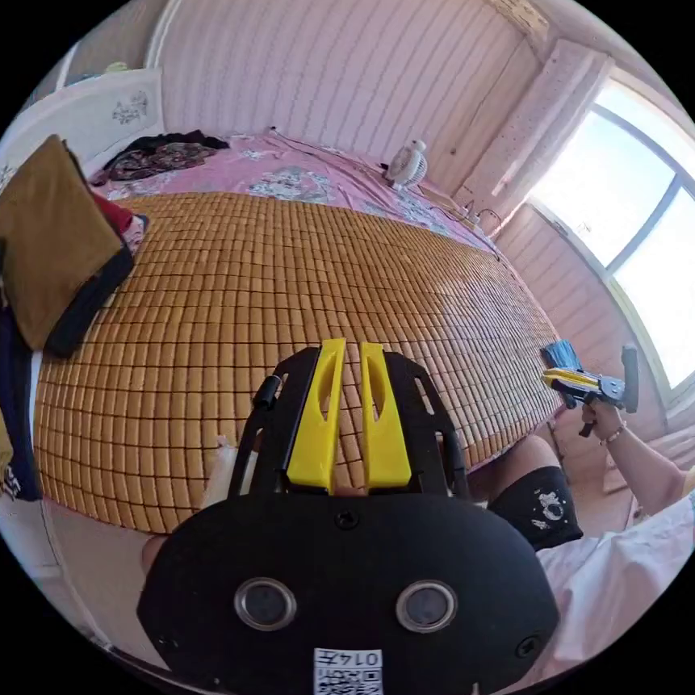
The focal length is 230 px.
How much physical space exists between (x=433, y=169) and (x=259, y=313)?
2360 mm

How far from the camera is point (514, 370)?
0.614 meters

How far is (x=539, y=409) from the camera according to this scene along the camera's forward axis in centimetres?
56.1

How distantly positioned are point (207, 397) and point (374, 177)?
4.815 ft

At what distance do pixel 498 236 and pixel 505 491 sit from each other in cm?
212.5

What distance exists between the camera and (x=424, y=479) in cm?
6.0

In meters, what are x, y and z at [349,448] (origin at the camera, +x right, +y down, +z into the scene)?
(0.002, 0.161, 0.344)

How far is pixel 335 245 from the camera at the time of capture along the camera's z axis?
2.051 feet

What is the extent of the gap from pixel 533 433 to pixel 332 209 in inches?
39.97

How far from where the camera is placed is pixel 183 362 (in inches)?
12.67

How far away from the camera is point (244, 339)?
1.249 feet

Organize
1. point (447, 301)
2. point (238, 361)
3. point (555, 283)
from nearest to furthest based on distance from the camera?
point (238, 361), point (447, 301), point (555, 283)

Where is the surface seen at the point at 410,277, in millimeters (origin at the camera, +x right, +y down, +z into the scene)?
(195, -217, 669)

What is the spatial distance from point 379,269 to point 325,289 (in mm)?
208

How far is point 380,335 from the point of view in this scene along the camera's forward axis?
1.630ft

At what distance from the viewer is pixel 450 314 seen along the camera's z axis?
63.6 centimetres

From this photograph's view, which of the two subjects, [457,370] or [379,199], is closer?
[457,370]

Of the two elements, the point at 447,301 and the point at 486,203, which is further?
the point at 486,203

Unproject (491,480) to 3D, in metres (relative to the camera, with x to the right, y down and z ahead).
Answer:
(0.387, 0.365, 0.479)

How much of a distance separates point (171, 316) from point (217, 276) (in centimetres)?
13.2

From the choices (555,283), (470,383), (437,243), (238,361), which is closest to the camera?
(238,361)

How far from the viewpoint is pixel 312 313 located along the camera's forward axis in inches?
18.41
